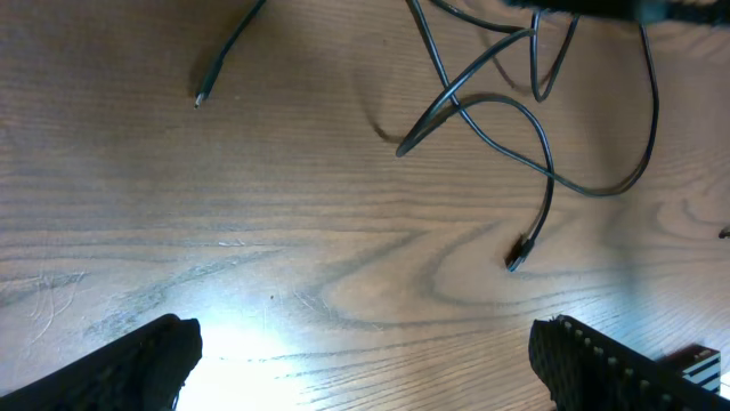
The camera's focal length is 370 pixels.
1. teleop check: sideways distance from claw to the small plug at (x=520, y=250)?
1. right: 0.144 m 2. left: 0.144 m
1
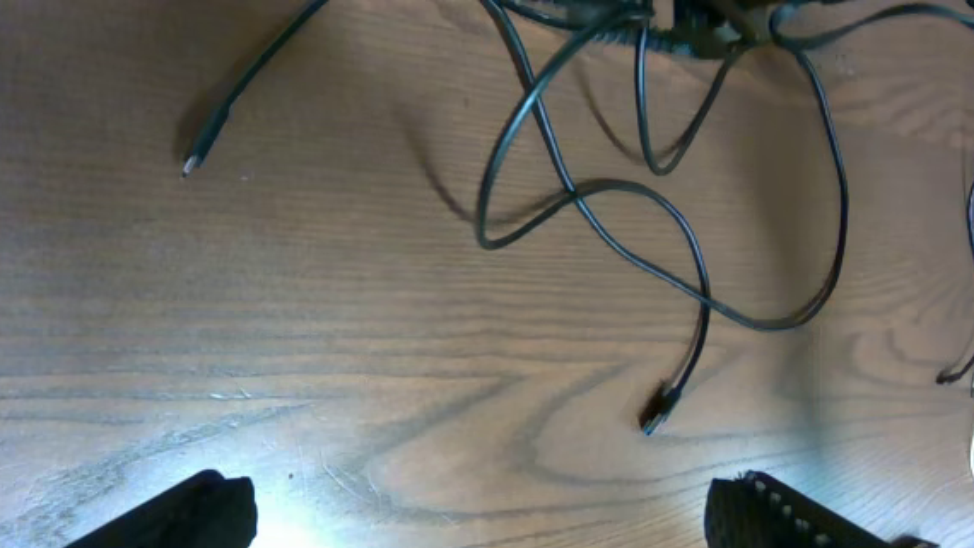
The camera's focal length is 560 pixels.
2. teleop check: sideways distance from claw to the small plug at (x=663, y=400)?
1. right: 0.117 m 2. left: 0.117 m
1
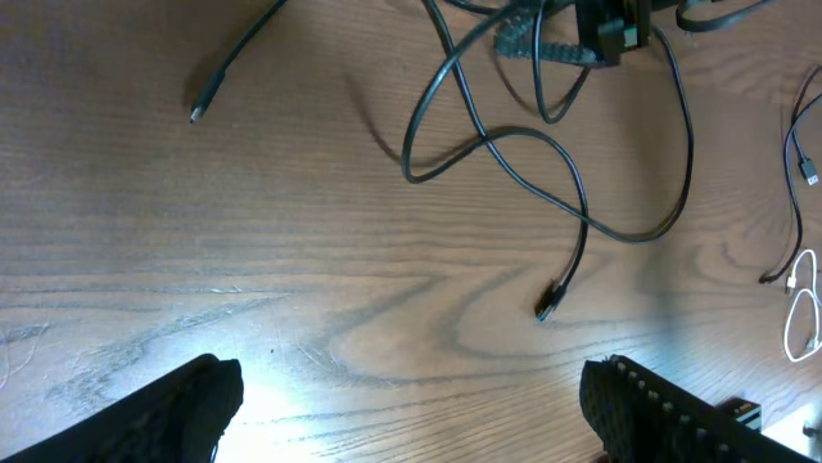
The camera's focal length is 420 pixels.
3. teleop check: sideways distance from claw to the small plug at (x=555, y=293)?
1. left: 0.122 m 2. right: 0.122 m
2
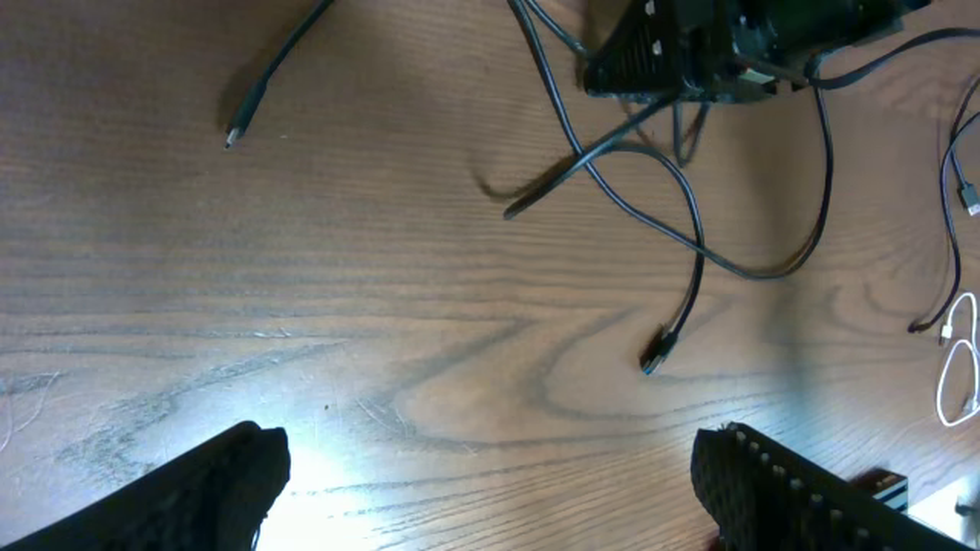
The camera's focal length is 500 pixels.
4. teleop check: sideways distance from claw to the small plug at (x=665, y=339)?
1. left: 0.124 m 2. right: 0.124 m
2
